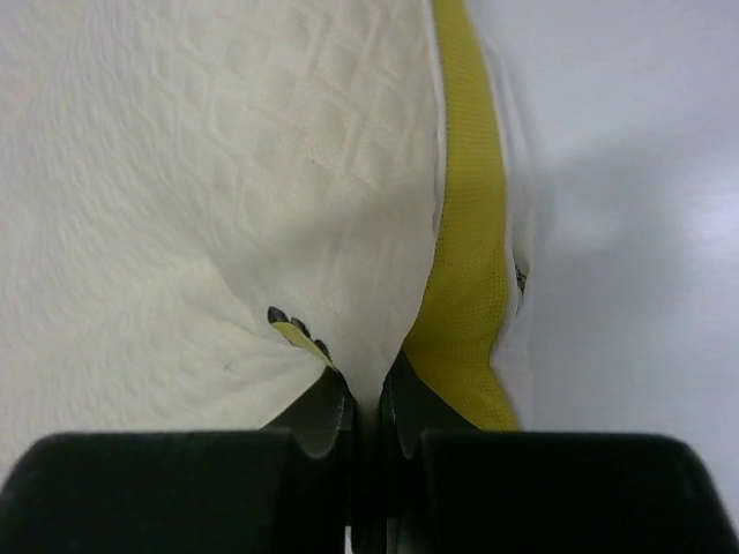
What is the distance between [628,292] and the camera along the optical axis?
0.173 metres

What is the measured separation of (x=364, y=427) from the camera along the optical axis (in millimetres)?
95

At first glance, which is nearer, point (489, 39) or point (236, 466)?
point (236, 466)

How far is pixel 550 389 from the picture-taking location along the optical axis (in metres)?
0.190

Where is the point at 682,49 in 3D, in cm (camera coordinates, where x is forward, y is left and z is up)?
(15.7, -10.8, 8.1)

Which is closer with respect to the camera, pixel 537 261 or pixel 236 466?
pixel 236 466

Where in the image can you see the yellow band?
[467,231]

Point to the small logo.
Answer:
(295, 329)

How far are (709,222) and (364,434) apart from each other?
147 millimetres

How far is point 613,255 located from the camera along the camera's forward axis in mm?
174

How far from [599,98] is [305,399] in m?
0.157

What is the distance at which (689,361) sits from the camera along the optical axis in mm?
166

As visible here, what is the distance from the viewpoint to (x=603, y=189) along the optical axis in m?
0.174

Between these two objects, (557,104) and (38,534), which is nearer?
(38,534)

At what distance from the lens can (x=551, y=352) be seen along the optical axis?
18.9 centimetres

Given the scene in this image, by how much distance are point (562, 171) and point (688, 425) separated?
0.352 feet

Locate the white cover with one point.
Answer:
[231, 173]

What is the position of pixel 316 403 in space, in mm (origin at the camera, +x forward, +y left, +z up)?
(92, 12, -25)

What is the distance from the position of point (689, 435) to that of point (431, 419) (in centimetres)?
14.1

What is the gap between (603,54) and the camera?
0.168 meters
